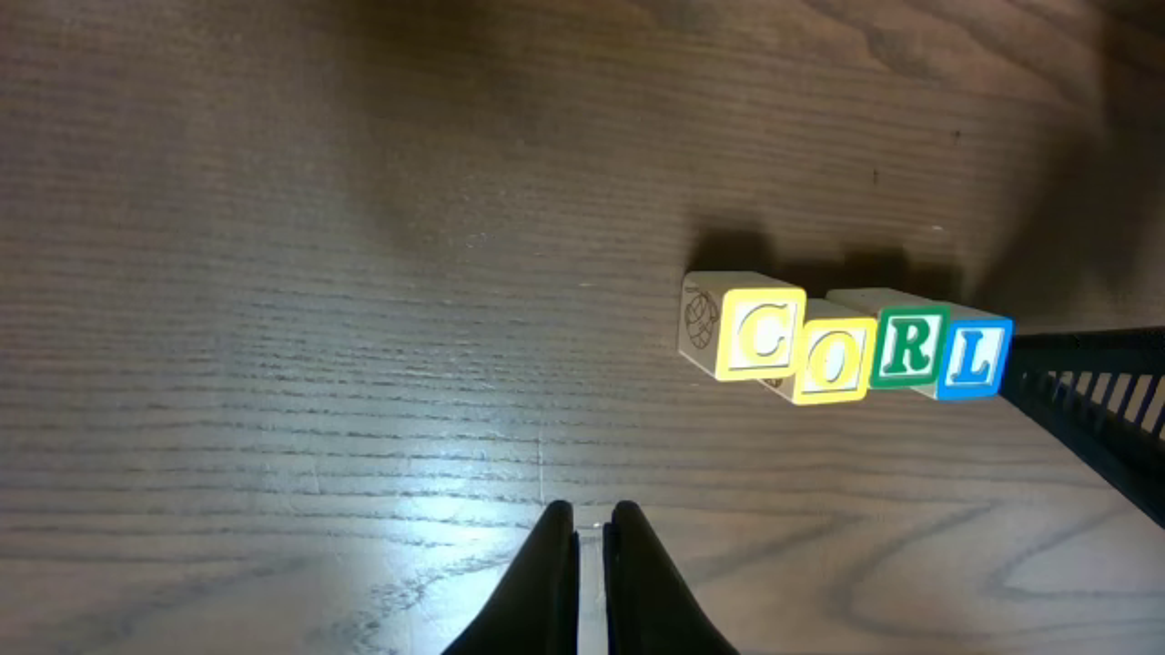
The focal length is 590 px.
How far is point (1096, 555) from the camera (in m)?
0.32
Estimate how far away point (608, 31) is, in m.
0.18
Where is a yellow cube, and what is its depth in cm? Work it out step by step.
Position in the image: (834, 348)
Edges: (803, 404), (858, 312)
Size in pixels = √((858 − 803)² + (404 − 312)²) = 107 px
Actual size ≈ 3.6 cm
Depth = focal length × actual size ÷ size in pixels = 590 × 3.6 ÷ 107 = 19.9 cm
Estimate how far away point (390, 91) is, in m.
0.17
